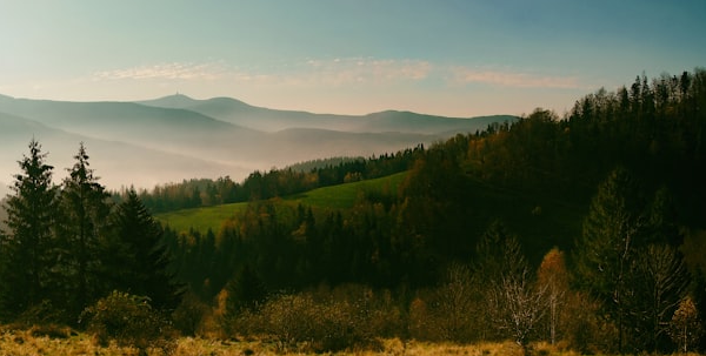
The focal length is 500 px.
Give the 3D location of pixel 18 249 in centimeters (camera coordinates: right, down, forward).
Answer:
(-2391, 509, 3222)

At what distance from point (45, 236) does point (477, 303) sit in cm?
4261

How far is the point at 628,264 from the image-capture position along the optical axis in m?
47.9

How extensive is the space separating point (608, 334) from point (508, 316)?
94.8 ft

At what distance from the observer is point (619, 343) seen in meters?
41.3

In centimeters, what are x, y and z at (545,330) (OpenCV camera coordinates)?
(1255, 1041, 3611)

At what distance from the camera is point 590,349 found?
18.5 m

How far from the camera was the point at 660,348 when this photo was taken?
151ft

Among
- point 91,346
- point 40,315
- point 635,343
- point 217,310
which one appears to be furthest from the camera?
point 217,310

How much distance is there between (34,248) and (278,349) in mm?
22887

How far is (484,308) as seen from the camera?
4774 cm

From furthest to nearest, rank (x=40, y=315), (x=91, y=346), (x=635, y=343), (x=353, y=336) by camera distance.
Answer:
(x=635, y=343)
(x=40, y=315)
(x=353, y=336)
(x=91, y=346)

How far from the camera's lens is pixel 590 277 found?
54.8 metres

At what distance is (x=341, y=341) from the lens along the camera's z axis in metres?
21.8

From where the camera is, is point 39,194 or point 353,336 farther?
point 39,194

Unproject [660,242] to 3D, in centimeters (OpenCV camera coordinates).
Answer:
(3029, 684, 5705)

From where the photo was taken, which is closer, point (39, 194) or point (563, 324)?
point (39, 194)

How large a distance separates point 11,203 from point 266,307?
19226mm

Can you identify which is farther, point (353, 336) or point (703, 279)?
point (703, 279)

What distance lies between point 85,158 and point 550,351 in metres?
30.7

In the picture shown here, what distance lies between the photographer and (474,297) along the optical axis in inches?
2380

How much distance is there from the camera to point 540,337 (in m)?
30.3

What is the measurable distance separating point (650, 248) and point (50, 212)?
1870 inches
